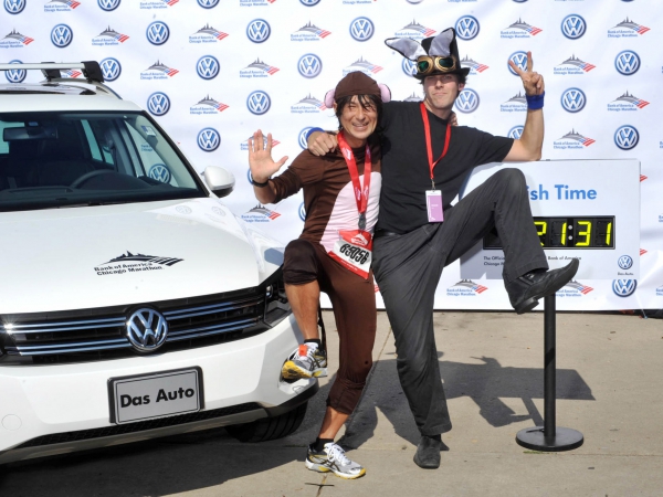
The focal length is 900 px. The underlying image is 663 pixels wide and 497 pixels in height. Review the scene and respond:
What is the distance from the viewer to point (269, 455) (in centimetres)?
472

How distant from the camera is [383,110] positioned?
4.42 meters

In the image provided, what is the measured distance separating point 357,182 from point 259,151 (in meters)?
0.49

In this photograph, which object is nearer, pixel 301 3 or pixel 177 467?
pixel 177 467

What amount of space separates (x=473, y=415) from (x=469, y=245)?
1235 millimetres

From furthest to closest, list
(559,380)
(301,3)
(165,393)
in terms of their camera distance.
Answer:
(301,3)
(559,380)
(165,393)

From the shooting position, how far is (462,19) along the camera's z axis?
7.56 m

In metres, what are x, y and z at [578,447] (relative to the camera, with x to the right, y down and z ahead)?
(1.28, 1.03, 4.67)

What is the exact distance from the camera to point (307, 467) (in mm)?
4500

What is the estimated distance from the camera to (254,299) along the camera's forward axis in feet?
13.4

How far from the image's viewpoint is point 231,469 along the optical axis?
4517mm

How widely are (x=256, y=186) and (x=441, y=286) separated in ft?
13.5

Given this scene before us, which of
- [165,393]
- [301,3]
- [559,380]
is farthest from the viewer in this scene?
[301,3]

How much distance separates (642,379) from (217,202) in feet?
9.78

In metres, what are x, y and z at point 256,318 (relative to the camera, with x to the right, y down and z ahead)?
(-0.34, 0.32, 4.11)

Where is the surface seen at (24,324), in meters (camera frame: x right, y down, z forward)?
(-1.24, 0.31, 3.64)

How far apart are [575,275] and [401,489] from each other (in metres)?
1.32

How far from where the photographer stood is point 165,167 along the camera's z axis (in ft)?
17.9

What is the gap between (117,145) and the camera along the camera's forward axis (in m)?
5.54

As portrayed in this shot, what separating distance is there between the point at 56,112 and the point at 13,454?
8.03 ft

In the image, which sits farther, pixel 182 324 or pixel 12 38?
pixel 12 38

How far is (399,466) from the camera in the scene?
4.51 m

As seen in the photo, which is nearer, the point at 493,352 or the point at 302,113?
the point at 493,352
